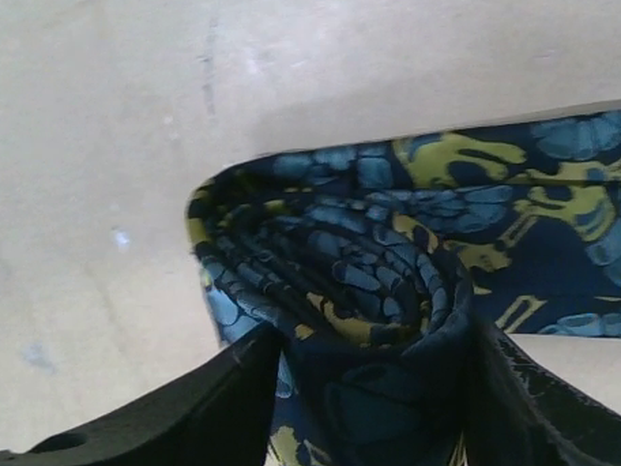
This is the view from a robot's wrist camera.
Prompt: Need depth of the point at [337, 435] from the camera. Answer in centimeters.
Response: 12.9 centimeters, roughly.

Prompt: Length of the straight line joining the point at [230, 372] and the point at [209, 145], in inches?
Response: Around 4.1 inches, point to point.

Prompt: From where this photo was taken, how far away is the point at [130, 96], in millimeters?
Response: It's about 200 millimeters away.

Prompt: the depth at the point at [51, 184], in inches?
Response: I'd estimate 9.0 inches.

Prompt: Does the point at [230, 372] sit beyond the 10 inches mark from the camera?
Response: Nope.

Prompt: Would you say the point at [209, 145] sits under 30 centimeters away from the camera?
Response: Yep.

